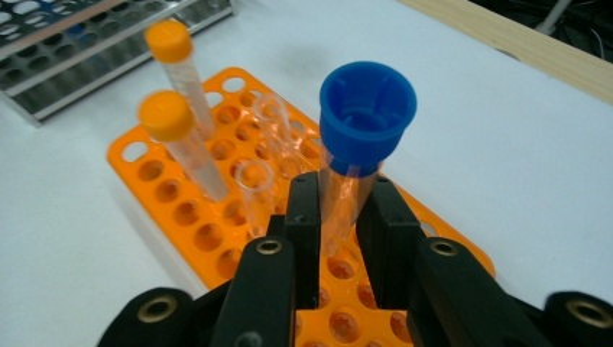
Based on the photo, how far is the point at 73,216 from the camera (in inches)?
9.80

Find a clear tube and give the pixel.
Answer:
(344, 197)

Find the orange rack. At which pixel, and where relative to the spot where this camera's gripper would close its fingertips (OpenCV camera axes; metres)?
(179, 210), offset (-0.088, 0.017, 0.085)

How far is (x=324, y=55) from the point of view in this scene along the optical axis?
1.111 ft

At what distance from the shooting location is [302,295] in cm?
7.8

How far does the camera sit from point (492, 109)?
0.966 ft

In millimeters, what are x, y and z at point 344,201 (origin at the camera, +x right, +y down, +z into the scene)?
(9, 7, 76)

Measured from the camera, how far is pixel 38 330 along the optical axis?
207 mm

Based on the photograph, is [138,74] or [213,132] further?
[138,74]

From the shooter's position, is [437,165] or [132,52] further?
[132,52]

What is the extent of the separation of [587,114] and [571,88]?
0.033 m

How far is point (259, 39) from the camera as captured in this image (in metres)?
0.354

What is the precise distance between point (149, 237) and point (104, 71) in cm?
18.7

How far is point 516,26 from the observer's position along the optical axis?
0.390 m

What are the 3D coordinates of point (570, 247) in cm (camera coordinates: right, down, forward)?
(19.1, 5.4, 22.6)

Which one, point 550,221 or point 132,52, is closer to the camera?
point 550,221

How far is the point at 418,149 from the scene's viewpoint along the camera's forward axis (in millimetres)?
273

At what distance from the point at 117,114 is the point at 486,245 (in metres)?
0.340

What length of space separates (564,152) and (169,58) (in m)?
0.313
